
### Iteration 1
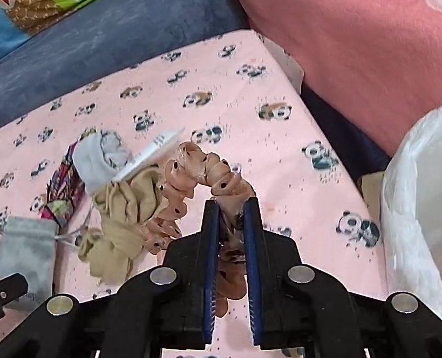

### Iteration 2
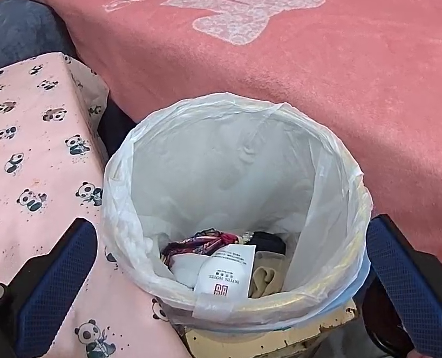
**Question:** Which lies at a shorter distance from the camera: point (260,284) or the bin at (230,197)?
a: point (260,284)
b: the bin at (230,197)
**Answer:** a: point (260,284)

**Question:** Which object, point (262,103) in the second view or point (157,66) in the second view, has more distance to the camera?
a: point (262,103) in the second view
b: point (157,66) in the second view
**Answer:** b: point (157,66) in the second view

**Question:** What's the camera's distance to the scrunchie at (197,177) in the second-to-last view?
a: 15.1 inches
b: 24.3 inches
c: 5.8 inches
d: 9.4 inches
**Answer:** c: 5.8 inches

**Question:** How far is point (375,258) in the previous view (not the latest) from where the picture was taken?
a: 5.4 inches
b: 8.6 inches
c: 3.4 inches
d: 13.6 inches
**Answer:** b: 8.6 inches

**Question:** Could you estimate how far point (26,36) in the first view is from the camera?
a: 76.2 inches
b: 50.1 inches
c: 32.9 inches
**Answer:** c: 32.9 inches

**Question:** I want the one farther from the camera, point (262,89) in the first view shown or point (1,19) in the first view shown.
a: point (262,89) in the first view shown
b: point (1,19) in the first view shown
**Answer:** b: point (1,19) in the first view shown

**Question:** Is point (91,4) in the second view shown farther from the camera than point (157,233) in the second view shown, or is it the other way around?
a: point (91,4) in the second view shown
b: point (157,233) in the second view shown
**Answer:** a: point (91,4) in the second view shown

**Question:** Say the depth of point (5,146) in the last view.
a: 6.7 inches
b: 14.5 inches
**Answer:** b: 14.5 inches

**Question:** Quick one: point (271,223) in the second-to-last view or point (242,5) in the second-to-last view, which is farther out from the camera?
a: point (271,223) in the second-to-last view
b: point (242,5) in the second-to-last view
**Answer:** b: point (242,5) in the second-to-last view

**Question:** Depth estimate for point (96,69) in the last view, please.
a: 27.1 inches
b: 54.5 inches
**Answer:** a: 27.1 inches

